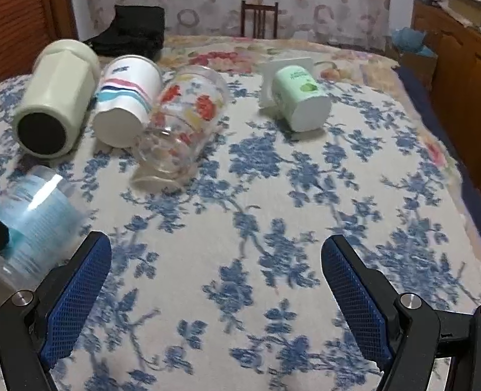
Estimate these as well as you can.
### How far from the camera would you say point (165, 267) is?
That's 19.5 cm.

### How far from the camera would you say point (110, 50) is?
That's 106.2 cm.

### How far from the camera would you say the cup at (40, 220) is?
That's 15.8 cm.

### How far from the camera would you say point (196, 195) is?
That's 24.2 cm.

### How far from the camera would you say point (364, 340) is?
That's 8.1 cm.

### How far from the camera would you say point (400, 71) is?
That's 107.8 cm.

